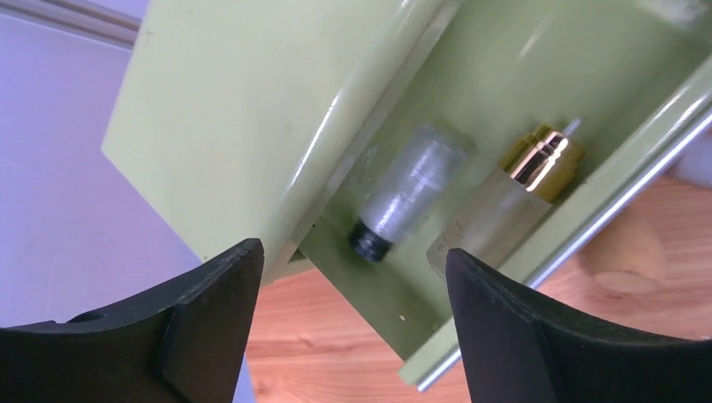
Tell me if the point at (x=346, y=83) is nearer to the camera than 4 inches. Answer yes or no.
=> No
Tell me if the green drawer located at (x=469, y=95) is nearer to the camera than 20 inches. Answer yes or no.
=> Yes
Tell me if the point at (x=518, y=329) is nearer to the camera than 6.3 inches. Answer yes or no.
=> Yes
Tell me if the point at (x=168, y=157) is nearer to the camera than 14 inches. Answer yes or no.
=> Yes
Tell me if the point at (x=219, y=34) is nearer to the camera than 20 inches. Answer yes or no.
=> Yes
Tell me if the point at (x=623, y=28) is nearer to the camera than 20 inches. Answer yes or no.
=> Yes
